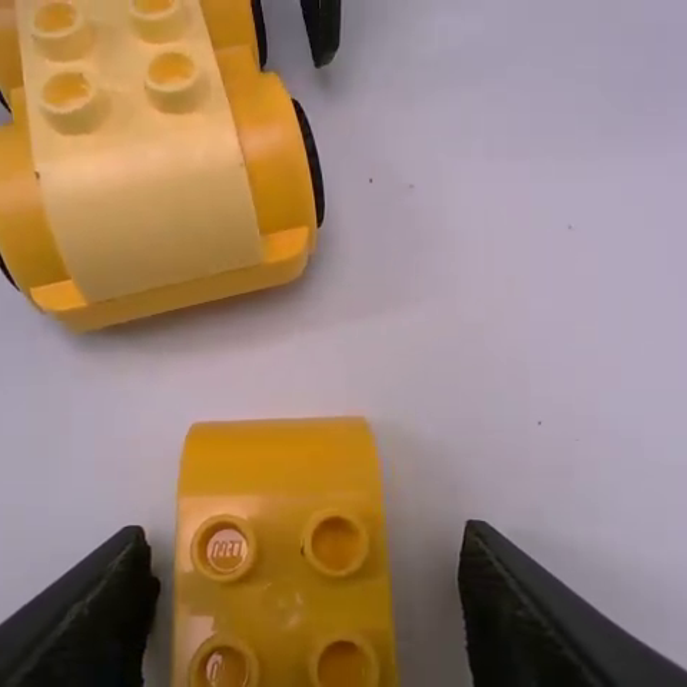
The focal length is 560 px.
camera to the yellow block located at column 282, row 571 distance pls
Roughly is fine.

I'd estimate 0.08 m.

